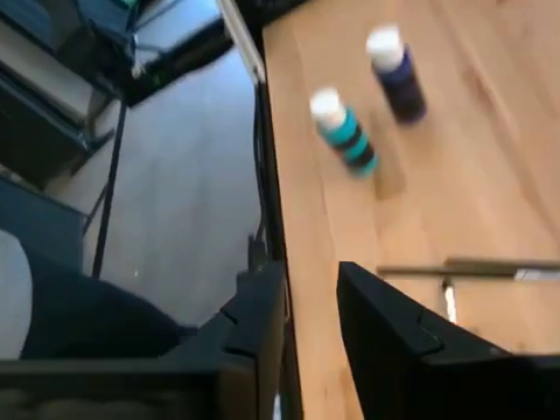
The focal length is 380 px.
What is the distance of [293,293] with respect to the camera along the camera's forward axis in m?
0.362

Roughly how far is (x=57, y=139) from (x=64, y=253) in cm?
87.7

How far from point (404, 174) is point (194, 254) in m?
1.391

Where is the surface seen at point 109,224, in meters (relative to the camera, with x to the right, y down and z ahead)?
(-0.936, 0.080, 2.066)

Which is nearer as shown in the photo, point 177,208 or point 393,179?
point 393,179

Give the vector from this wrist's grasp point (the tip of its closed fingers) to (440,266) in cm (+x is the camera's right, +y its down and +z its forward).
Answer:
(11.8, 2.7, 19.4)

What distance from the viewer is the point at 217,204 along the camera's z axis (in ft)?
5.540

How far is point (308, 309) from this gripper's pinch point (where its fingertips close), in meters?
0.249

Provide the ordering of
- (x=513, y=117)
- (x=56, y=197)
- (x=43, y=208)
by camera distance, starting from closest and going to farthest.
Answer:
(x=513, y=117), (x=43, y=208), (x=56, y=197)

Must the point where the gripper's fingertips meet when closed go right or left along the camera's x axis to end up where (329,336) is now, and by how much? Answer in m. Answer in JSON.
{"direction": "right", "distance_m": 0.032}

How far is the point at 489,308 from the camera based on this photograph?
27.4 cm

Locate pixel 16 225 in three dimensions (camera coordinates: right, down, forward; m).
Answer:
(-1.308, 0.079, 1.862)

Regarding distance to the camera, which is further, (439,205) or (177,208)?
(177,208)

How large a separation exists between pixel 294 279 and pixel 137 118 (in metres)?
2.333

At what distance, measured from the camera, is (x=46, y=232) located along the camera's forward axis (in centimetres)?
197.1

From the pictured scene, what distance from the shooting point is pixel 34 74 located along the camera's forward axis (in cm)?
242.6

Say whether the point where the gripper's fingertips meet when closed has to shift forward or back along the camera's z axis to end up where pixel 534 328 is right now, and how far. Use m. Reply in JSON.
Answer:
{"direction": "forward", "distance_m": 0.146}

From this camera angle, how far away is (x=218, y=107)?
78.86 inches

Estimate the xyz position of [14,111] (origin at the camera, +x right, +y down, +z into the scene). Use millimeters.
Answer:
(-1580, -586, 2226)

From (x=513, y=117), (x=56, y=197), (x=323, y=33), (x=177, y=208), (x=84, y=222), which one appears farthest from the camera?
(x=56, y=197)

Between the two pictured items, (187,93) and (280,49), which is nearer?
(280,49)

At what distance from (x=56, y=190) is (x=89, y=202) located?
0.454 metres

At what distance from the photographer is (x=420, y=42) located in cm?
40.9

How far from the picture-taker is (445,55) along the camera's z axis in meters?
0.386

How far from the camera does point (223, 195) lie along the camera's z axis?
1696 mm

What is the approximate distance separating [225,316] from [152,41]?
3131mm

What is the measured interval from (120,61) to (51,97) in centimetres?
228.9
